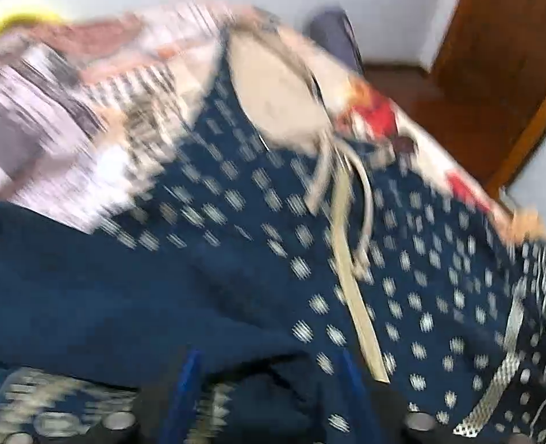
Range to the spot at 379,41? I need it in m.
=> Looks like 1.701 m.
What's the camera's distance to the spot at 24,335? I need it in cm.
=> 14.0 cm, roughly.
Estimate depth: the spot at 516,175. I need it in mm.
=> Its depth is about 1085 mm.
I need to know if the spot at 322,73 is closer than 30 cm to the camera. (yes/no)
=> no
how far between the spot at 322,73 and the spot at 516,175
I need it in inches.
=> About 39.9 in, straight-line.
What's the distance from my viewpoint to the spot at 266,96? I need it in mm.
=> About 361 mm.
